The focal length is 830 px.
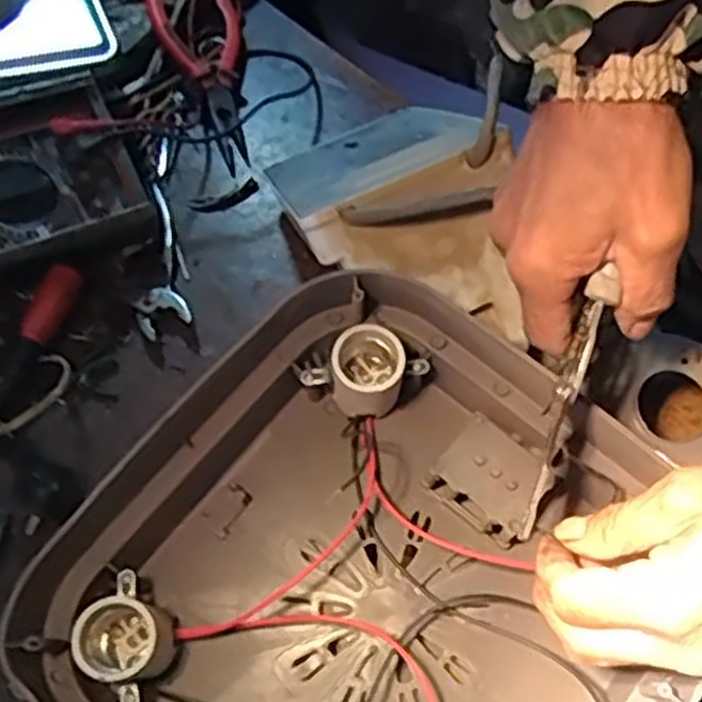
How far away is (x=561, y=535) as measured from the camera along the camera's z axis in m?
0.355

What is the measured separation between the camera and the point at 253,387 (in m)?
0.421

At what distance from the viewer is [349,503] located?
1.400ft

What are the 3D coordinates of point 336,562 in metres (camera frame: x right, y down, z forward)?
(-0.007, 0.108, 0.414)

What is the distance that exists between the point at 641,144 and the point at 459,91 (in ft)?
3.407

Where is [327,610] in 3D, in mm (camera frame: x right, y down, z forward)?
(-11, 130, 406)

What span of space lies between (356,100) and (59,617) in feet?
1.446

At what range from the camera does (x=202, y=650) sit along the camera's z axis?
40.4 cm

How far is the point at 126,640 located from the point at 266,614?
0.065 metres

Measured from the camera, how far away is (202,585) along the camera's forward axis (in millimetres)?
419

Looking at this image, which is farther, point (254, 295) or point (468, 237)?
point (254, 295)

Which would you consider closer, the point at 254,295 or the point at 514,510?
the point at 514,510

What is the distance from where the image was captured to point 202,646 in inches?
15.91

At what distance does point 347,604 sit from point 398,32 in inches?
50.52

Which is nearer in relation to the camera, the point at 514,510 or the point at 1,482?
the point at 514,510

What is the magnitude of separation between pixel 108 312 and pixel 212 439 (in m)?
0.216

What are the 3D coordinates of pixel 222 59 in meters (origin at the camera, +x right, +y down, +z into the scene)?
(-0.094, -0.220, 0.680)

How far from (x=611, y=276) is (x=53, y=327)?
14.94 inches

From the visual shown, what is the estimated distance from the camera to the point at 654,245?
1.064 feet

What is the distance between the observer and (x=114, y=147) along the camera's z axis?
1.929ft

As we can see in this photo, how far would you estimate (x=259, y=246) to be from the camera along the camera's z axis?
61.4cm
